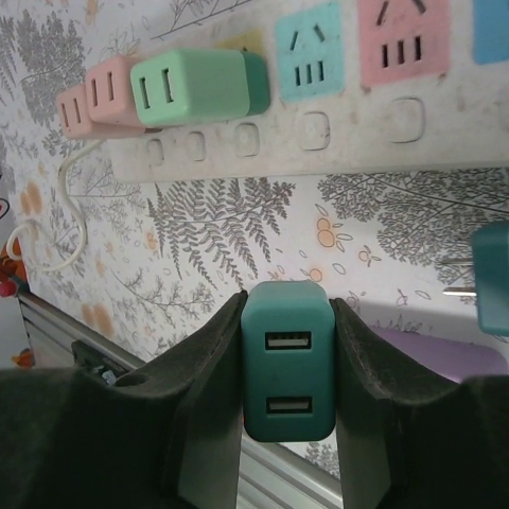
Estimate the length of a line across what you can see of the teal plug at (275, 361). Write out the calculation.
Real size ≈ 2.4 cm
Edge pixels: (243, 361), (333, 361)
Size in pixels = 333 - 243 = 90 px
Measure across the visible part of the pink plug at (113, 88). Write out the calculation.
Real size ≈ 3.0 cm
Edge pixels: (112, 58), (115, 123)
Size in pixels = sqrt((115 - 112)^2 + (123 - 58)^2) = 65 px
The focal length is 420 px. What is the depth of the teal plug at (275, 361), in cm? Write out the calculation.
Depth = focal length * real size / size in pixels = 420 * 2.4 / 90 = 11.2 cm
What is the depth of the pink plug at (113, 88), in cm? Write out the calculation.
Depth = focal length * real size / size in pixels = 420 * 3.0 / 65 = 19.4 cm
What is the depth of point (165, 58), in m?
0.160
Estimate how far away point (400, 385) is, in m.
0.072
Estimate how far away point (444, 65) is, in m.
0.139
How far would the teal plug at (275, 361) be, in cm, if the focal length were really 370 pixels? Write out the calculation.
Depth = focal length * real size / size in pixels = 370 * 2.4 / 90 = 9.9 cm
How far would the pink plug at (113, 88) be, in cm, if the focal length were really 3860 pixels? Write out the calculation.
Depth = focal length * real size / size in pixels = 3860 * 3.0 / 65 = 178.2 cm
